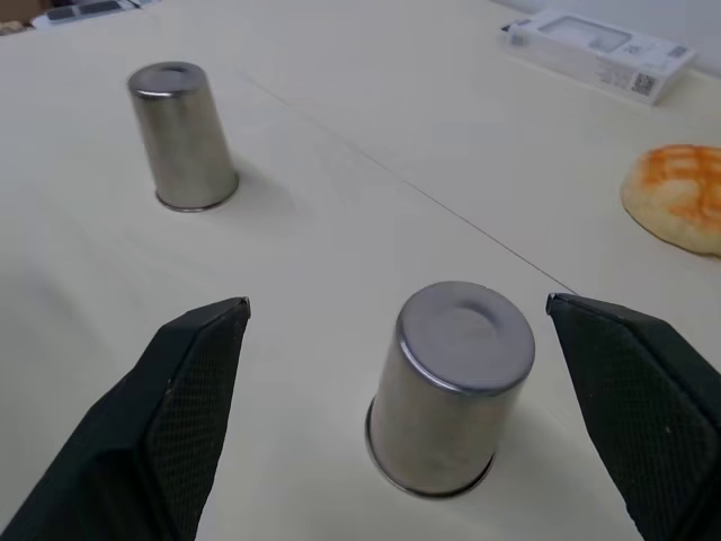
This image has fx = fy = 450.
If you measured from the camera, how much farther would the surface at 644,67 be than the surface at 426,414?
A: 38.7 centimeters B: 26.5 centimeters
B

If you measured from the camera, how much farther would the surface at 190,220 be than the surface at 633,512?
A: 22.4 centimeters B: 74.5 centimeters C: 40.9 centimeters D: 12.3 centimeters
A

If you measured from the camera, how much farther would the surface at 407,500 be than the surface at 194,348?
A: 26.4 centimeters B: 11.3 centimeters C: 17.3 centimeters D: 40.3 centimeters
B

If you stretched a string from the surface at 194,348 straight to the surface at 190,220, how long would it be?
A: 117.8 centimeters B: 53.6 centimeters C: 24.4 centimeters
C

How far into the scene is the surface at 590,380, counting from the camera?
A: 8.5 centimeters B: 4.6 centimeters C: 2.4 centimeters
A

